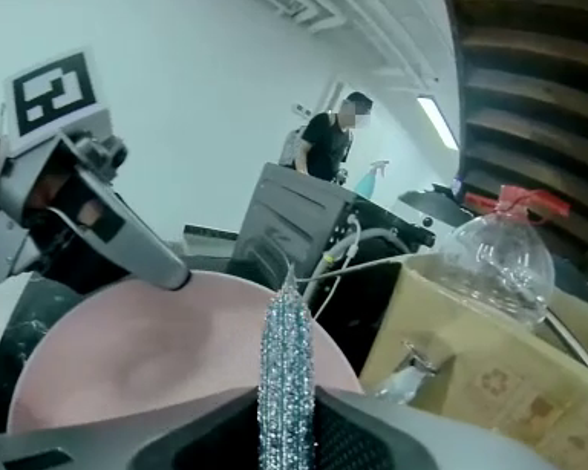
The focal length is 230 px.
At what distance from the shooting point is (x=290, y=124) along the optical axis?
2289 mm

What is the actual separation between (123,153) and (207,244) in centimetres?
213.2

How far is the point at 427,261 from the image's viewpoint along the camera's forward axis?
40.2 centimetres

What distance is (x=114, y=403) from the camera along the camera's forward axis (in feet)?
0.413

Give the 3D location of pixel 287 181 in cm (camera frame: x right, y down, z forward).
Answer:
(-2.4, -19.3, 83.5)

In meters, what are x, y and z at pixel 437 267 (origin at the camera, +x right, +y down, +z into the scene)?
(0.278, 0.054, 0.402)

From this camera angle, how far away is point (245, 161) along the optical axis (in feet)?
7.276

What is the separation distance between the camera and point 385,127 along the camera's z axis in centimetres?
282.8

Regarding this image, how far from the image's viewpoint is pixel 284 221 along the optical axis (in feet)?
2.626

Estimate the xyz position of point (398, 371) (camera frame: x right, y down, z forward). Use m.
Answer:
(0.134, 0.167, 0.242)

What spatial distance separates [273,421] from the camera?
2.58 inches

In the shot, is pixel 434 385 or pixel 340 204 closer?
pixel 434 385

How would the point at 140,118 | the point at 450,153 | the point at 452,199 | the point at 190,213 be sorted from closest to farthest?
the point at 452,199 → the point at 140,118 → the point at 190,213 → the point at 450,153

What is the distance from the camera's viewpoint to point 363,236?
0.634 meters

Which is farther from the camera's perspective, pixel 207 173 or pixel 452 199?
pixel 207 173

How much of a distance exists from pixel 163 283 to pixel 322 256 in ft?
1.718

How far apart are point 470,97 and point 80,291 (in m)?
2.130

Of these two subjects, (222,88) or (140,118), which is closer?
(140,118)

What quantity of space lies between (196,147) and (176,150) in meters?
0.175

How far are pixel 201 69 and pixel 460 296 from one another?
2.308 m

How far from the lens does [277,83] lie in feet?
6.798

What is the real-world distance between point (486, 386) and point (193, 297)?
32.9cm

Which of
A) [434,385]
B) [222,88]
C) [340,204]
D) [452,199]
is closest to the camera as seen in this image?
[434,385]
